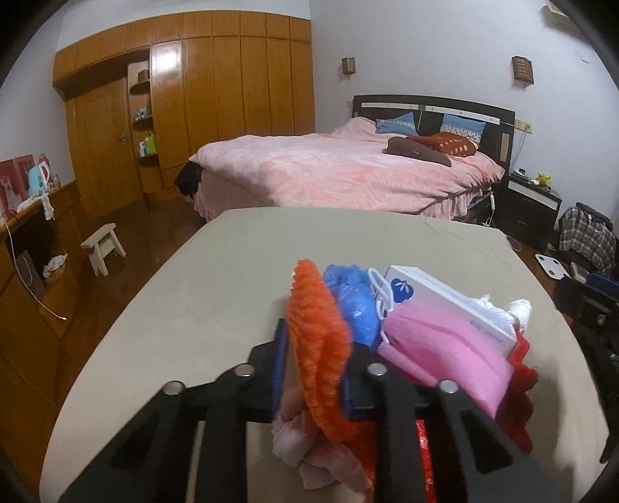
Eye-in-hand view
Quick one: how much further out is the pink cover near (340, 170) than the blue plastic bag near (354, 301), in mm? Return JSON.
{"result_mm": 484}

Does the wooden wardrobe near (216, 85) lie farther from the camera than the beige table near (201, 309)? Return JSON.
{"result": true}

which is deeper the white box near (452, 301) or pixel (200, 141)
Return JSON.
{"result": "pixel (200, 141)"}

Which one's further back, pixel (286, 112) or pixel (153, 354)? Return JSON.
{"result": "pixel (286, 112)"}

